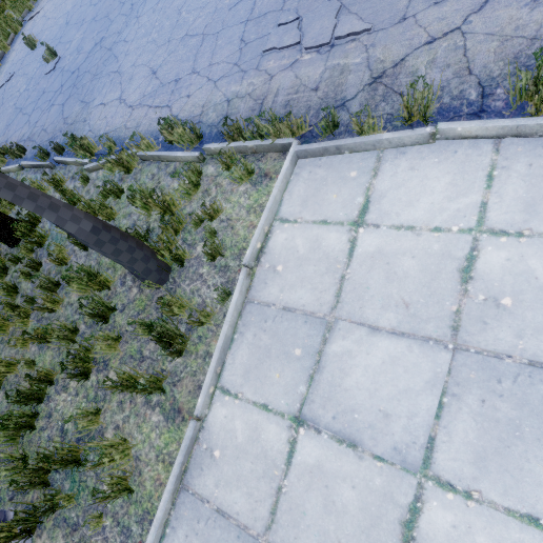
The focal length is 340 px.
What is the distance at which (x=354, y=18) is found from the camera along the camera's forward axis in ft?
15.7

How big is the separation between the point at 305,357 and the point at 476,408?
136 centimetres

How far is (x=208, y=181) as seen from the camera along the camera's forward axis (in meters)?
4.81

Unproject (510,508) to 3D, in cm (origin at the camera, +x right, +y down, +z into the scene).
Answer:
(155, 155, 219)

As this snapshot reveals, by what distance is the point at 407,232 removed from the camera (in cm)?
326

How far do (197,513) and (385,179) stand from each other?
3760 millimetres

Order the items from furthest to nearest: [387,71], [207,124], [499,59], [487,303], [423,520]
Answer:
[207,124] → [387,71] → [499,59] → [487,303] → [423,520]

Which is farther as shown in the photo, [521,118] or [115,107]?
[115,107]

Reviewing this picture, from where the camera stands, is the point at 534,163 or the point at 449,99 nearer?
the point at 534,163

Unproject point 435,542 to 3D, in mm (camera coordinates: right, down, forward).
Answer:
(1118, 1866, 2256)

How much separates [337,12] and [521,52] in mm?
2499

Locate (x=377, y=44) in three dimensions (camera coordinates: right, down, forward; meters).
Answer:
(1.26, -2.72, 4.40)

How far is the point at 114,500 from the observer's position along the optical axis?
3413 mm

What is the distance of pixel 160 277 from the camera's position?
14.1 ft

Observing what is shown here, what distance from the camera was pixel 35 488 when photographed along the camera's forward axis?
367 centimetres

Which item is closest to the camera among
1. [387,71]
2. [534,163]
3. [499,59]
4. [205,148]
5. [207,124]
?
[534,163]

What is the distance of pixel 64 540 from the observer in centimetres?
347

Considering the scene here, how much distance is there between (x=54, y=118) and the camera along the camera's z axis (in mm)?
8440

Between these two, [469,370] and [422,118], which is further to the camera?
[422,118]

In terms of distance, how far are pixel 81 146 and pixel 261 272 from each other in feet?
16.4

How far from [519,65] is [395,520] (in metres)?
4.11

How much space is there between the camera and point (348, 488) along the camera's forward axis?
2.59 meters

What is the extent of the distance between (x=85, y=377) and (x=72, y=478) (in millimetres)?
1209
